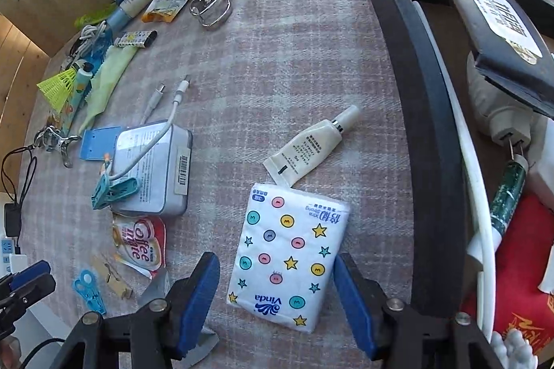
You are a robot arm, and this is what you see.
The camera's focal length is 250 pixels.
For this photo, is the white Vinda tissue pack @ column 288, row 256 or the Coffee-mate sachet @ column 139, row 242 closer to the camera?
the white Vinda tissue pack

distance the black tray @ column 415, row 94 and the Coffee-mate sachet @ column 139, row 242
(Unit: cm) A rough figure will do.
21 cm

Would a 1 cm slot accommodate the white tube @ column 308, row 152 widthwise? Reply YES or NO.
NO

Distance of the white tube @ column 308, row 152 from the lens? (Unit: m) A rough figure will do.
0.15 m

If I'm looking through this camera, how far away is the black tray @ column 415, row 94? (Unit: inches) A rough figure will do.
4 in

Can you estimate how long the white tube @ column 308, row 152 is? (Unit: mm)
69 mm

